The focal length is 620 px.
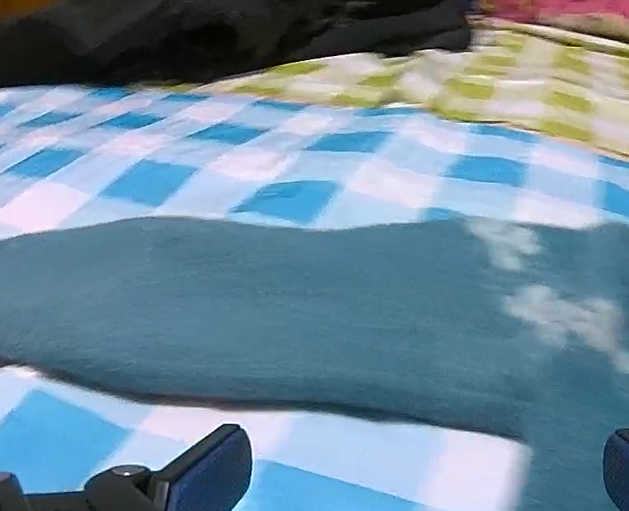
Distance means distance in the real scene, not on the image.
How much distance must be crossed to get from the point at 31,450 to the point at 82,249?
0.428ft

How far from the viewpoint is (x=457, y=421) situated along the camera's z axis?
208mm

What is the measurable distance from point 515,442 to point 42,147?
45.3 centimetres

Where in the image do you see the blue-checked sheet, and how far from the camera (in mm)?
[10,180], 435 mm

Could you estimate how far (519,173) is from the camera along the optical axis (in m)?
0.433

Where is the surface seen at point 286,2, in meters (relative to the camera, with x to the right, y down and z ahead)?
(-0.043, -0.304, 0.704)

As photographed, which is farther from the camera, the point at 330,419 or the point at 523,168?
the point at 523,168

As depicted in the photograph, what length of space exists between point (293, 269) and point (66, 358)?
110mm

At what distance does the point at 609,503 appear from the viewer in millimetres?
154

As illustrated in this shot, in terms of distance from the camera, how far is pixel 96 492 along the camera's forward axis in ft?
0.297

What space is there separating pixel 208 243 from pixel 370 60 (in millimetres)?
519

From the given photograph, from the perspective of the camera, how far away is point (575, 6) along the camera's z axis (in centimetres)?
146.4

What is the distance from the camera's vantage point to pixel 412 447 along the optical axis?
202mm

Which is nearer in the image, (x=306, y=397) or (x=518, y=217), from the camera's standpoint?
(x=306, y=397)

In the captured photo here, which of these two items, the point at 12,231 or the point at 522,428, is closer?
the point at 522,428

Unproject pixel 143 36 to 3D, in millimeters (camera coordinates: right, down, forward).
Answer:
(-199, -245, 650)

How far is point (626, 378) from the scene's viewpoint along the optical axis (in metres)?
0.208

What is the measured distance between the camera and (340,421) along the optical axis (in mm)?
215
